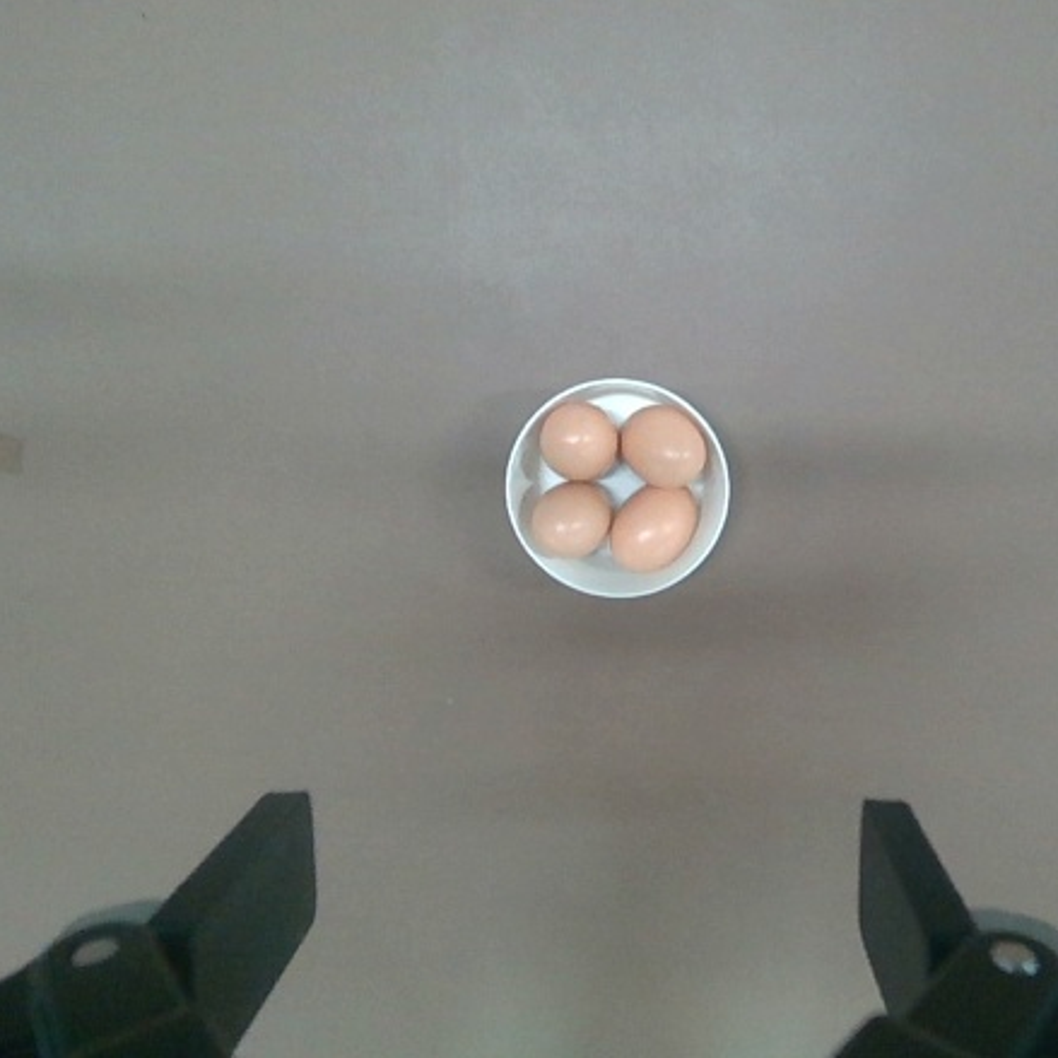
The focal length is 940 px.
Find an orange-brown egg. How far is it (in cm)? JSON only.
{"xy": [579, 437], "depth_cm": 48.4}
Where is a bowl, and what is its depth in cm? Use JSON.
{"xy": [594, 574], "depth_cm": 51.5}
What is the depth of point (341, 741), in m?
0.577
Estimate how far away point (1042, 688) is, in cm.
56.3
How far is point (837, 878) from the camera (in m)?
0.591
